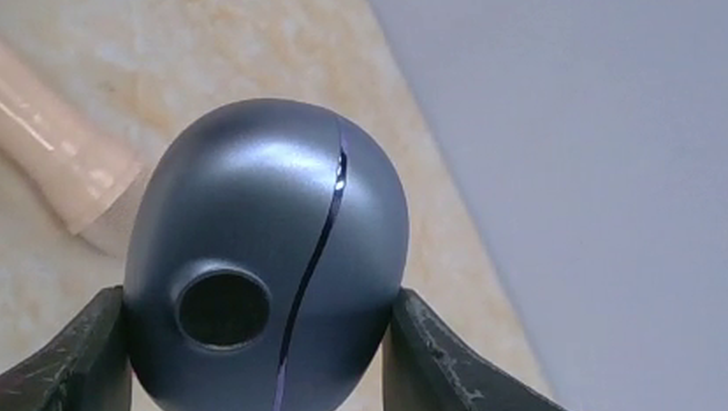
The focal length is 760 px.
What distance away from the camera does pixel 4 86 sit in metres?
0.317

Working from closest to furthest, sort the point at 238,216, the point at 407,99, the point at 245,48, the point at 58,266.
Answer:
1. the point at 238,216
2. the point at 58,266
3. the point at 245,48
4. the point at 407,99

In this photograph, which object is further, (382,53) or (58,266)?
(382,53)

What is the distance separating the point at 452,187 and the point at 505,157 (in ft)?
0.164

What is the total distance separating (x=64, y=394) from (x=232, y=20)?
42.0 cm

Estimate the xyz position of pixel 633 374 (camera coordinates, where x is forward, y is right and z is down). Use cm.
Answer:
(60.9, 20.6, 13.1)

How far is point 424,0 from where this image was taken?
1.902ft

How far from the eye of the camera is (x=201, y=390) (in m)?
0.125

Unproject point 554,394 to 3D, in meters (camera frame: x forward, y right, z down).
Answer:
(0.652, 0.157, 0.158)

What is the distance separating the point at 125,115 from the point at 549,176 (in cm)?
32.2

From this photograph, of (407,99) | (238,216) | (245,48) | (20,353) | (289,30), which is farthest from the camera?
(407,99)

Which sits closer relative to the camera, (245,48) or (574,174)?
(245,48)

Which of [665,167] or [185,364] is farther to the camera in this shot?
[665,167]

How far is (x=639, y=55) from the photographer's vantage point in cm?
51.7

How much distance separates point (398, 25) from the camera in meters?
0.599

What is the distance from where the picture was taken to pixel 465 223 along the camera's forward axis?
24.31 inches

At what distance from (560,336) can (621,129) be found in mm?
182

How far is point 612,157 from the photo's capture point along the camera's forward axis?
0.552 metres

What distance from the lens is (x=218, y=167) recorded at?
0.383ft

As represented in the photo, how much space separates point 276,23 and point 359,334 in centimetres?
41.4

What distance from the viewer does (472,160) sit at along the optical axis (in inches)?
23.99

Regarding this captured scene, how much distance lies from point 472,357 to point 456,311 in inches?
18.63

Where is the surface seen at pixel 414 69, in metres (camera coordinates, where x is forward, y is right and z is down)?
(0.605, 0.038, -0.107)
